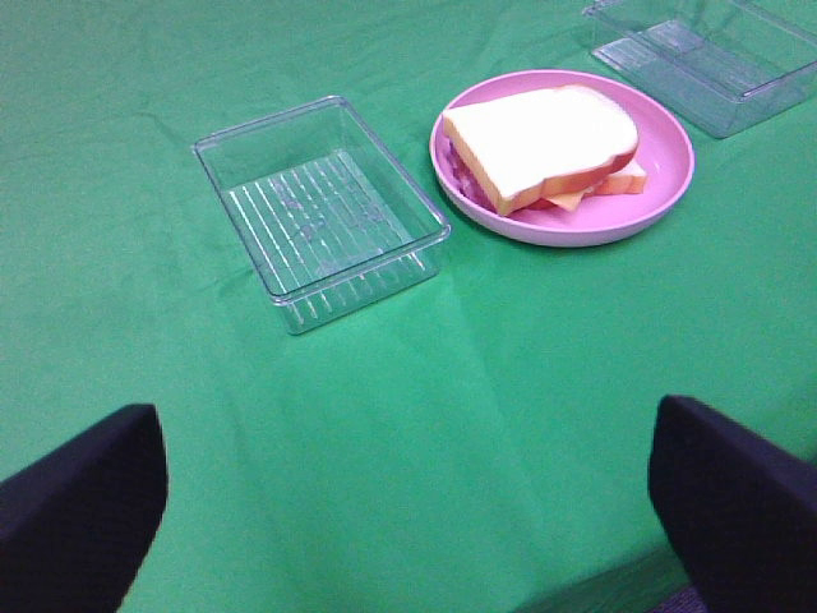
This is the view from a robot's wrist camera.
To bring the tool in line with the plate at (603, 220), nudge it right.
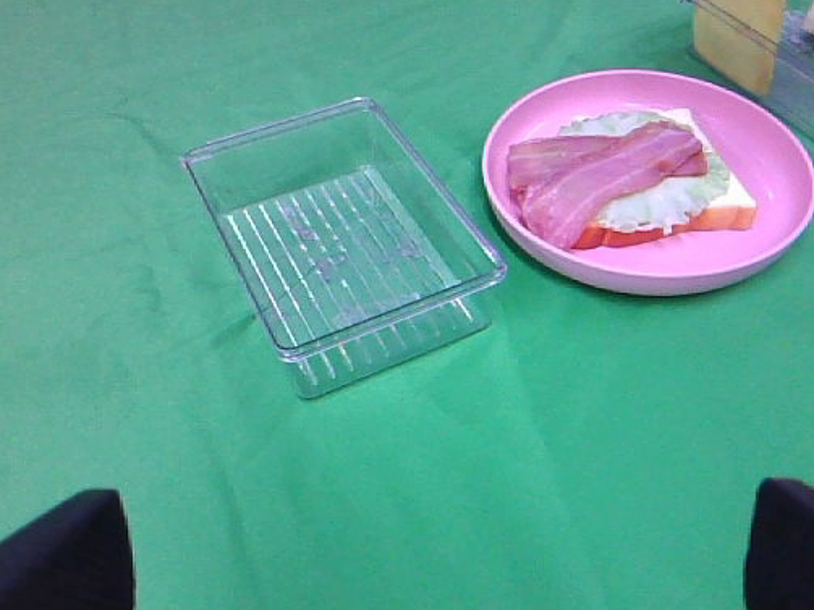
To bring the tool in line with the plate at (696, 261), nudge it right.
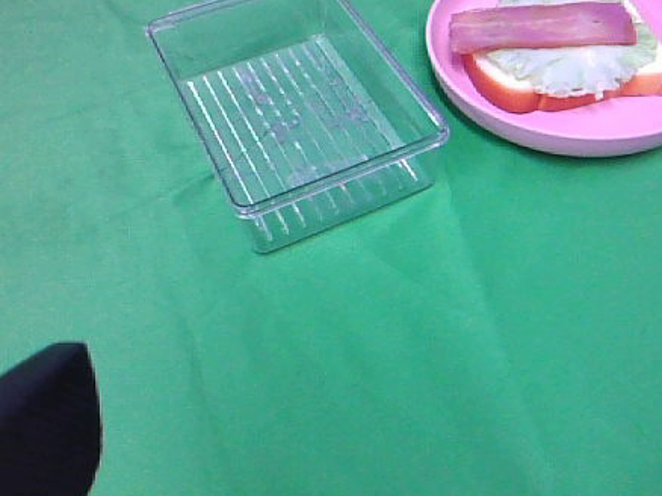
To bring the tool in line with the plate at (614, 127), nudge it right.
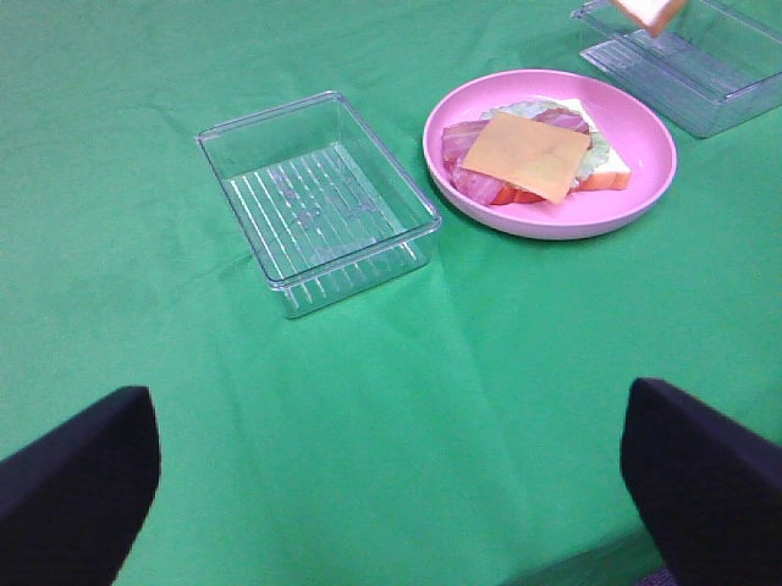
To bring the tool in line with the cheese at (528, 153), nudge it right.
